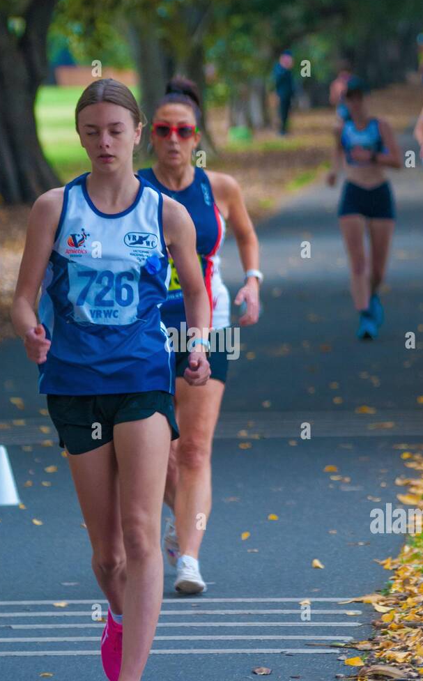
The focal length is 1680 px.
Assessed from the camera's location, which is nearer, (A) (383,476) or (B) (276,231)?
(A) (383,476)

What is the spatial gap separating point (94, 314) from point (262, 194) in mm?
25061

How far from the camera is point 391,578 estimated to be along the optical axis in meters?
6.99

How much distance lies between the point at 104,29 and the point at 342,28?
78.2 feet

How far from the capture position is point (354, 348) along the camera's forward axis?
1360 cm

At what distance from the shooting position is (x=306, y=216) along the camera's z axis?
2616 centimetres

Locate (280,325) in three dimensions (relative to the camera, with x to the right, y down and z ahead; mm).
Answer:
(623, -132, 15165)

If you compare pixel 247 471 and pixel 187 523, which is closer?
pixel 187 523

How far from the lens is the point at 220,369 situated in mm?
6999

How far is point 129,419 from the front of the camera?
200 inches

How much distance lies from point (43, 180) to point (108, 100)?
22963 millimetres

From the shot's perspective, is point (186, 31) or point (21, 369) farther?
point (186, 31)

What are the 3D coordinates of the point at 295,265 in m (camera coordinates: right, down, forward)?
(1.00, -0.89, 19.96)

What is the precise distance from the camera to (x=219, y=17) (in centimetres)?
4088

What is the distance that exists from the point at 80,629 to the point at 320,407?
498 centimetres

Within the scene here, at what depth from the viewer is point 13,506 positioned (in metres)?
8.46

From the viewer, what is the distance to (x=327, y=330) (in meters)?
14.7

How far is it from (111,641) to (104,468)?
0.60m

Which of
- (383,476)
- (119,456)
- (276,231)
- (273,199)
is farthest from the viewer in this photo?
(273,199)

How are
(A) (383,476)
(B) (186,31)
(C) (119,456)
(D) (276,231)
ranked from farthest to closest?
(B) (186,31), (D) (276,231), (A) (383,476), (C) (119,456)

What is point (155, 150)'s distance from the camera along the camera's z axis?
22.1 ft

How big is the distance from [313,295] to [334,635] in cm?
1121

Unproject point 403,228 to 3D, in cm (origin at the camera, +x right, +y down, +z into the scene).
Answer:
(275, -160, 2413)
